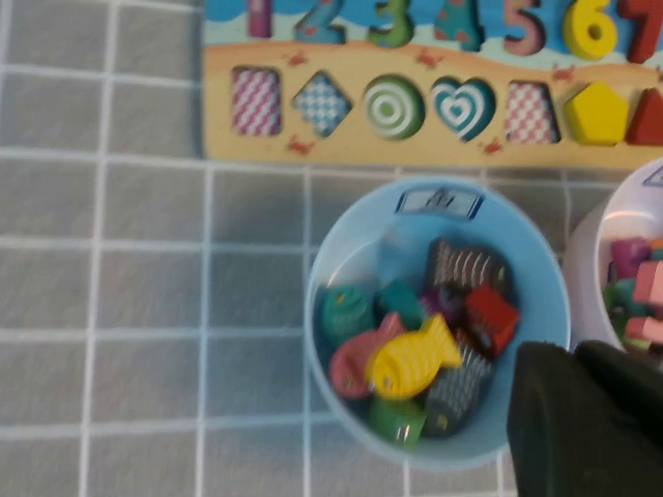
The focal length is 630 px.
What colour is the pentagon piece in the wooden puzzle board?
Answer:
The pentagon piece is yellow.
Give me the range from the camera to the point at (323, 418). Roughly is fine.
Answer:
approximately 12 inches
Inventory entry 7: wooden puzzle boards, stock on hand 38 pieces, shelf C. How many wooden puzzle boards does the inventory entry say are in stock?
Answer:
The entry lists 38 pieces in stock.
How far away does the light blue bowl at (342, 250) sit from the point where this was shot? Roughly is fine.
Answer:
approximately 12 inches
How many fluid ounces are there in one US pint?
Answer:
There are 16 US fluid ounces in one US pint.
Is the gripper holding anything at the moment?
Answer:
Nothing that can be seen
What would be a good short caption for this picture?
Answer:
Colourful toys on a tiled surface
